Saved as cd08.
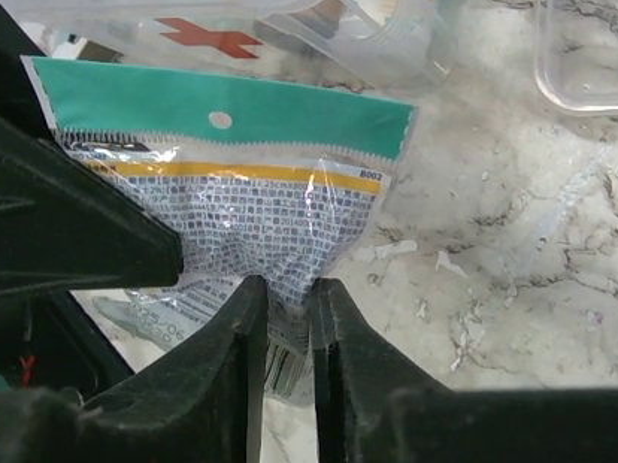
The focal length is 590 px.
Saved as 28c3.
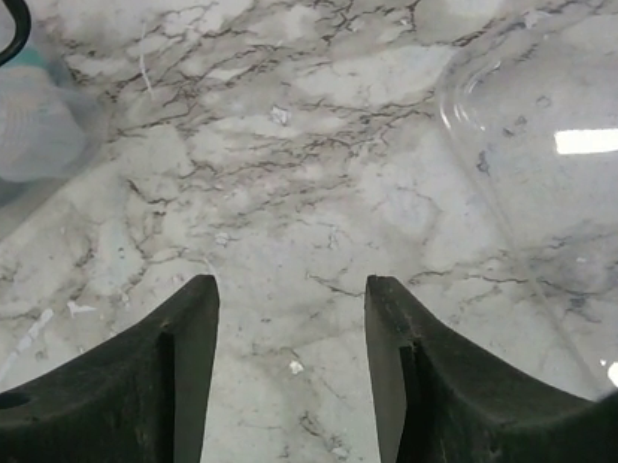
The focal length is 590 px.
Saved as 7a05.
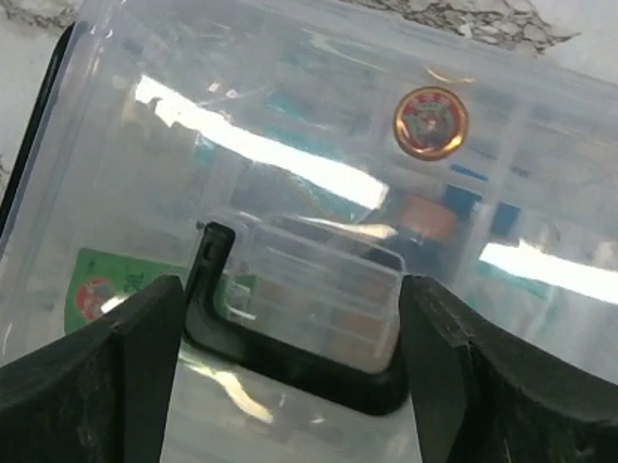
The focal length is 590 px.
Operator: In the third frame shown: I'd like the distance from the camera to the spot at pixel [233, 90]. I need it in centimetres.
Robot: Maybe 19.4 centimetres.
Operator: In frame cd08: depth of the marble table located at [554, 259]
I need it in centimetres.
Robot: Somewhere near 25.2 centimetres.
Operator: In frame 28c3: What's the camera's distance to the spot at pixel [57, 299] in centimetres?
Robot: The depth is 33.4 centimetres.
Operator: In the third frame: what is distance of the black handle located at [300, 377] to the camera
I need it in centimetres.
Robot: Approximately 18.5 centimetres.
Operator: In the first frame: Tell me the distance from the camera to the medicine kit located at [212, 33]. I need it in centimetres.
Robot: 27.5 centimetres.
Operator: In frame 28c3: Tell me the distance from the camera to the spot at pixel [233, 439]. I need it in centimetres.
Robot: Depth: 30.4 centimetres.
